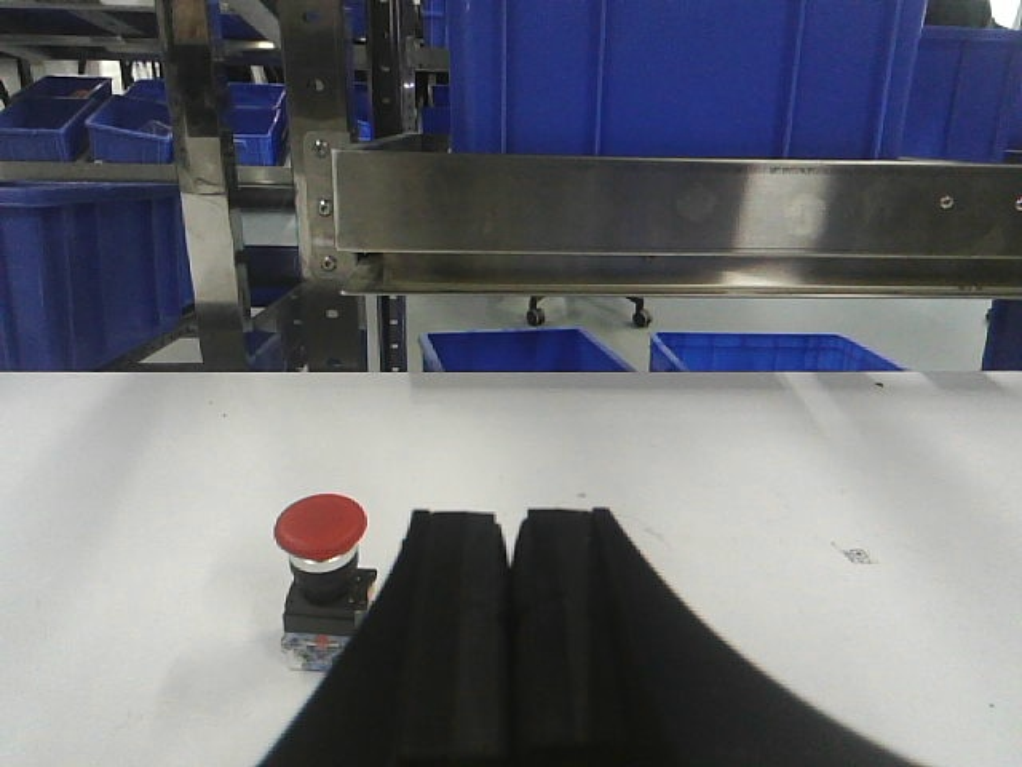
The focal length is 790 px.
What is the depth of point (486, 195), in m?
0.56
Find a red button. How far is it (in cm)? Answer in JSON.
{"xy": [316, 528], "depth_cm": 33.6}
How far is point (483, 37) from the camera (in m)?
0.54
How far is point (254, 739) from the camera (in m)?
0.31
